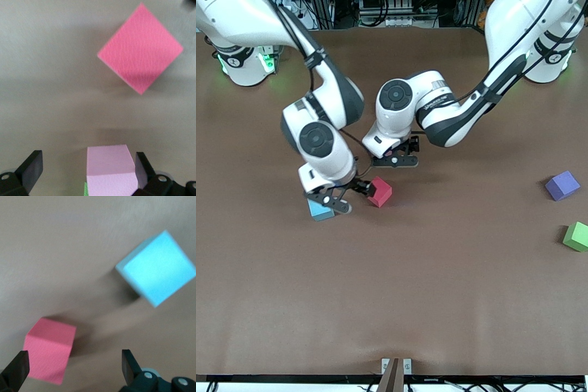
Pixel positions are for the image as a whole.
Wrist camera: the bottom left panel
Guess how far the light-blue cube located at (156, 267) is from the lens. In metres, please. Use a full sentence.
The estimated depth of the light-blue cube located at (156, 267) from the camera is 0.18 m.
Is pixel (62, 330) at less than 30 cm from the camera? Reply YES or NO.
YES.
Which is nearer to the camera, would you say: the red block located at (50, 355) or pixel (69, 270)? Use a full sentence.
When the red block located at (50, 355) and pixel (69, 270) are compared by distance to the camera, the closer is the red block located at (50, 355).
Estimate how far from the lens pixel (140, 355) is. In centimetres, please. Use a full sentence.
In this image, the depth of pixel (140, 355) is roughly 27 cm.
